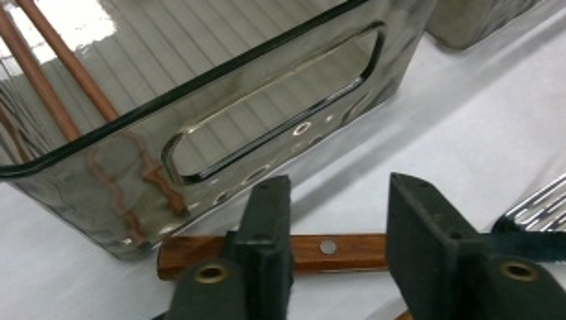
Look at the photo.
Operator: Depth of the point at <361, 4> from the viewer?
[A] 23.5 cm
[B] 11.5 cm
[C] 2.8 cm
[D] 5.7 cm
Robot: [B] 11.5 cm
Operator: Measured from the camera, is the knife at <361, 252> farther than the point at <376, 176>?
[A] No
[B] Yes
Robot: [A] No
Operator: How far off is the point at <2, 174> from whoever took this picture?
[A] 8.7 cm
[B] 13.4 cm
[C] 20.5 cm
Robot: [A] 8.7 cm
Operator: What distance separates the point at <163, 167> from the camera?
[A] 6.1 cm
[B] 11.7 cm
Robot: [B] 11.7 cm
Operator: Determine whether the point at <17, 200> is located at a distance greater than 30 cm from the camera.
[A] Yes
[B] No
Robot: [B] No
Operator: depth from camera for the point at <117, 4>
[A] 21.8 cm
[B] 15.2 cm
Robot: [A] 21.8 cm
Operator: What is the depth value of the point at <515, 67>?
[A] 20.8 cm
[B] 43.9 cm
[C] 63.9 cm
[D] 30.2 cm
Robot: [A] 20.8 cm
